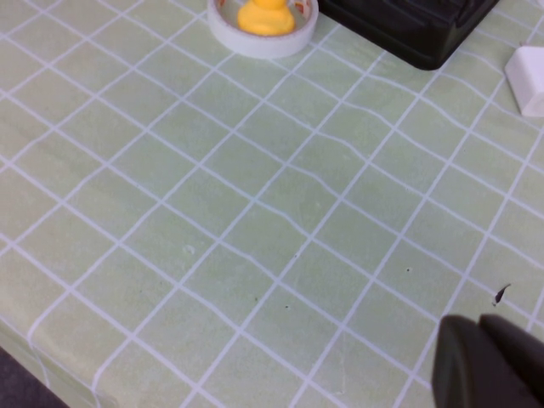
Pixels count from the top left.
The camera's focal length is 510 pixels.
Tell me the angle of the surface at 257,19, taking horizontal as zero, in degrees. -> 28°
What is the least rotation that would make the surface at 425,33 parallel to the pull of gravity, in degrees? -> 12°
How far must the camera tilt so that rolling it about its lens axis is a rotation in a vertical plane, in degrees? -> 57°
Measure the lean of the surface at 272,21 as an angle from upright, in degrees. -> 66°
